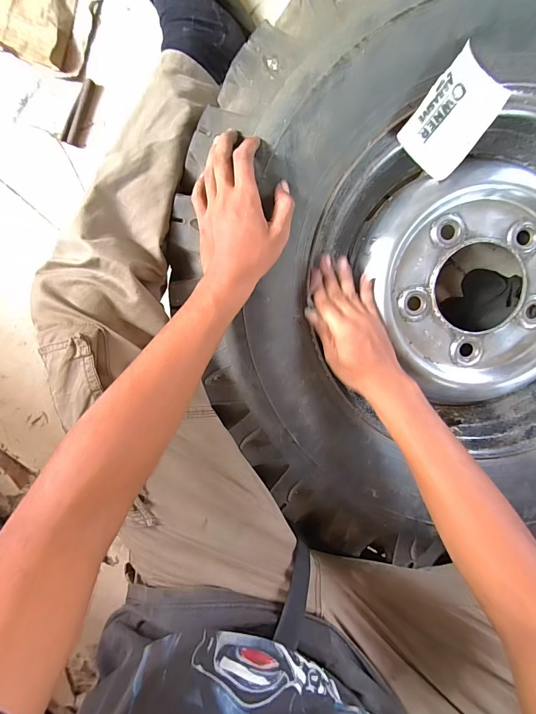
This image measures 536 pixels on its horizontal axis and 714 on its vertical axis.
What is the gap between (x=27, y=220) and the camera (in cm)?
57.6

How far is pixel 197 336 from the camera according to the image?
12.39 inches

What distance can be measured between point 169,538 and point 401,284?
40.9cm

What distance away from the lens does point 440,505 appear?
344 mm

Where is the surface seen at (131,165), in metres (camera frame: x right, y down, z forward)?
(-0.152, -0.214, 0.388)

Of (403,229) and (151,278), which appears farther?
(403,229)

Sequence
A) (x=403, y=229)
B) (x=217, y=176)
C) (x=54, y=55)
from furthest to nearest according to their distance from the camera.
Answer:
1. (x=54, y=55)
2. (x=403, y=229)
3. (x=217, y=176)

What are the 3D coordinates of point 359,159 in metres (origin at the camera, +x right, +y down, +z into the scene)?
(0.104, -0.227, 0.398)

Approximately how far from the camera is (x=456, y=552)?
1.080ft

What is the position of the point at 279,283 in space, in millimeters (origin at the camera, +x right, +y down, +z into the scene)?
(13, -85, 404)

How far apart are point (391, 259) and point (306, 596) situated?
1.301 feet

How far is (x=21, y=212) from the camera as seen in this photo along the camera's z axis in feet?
1.875

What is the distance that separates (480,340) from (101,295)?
1.532 ft

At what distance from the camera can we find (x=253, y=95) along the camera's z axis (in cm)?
37.1

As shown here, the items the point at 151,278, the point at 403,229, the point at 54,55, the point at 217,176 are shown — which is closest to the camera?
the point at 217,176

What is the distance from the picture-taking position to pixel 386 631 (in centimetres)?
37.7

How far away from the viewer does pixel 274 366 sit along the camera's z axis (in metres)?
0.416

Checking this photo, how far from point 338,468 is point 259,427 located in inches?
4.31

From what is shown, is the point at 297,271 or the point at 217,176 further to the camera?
the point at 297,271

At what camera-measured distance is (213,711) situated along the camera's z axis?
222 millimetres

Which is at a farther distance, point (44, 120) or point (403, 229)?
point (44, 120)

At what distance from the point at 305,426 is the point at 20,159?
0.607 m

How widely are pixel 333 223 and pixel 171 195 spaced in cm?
19.1
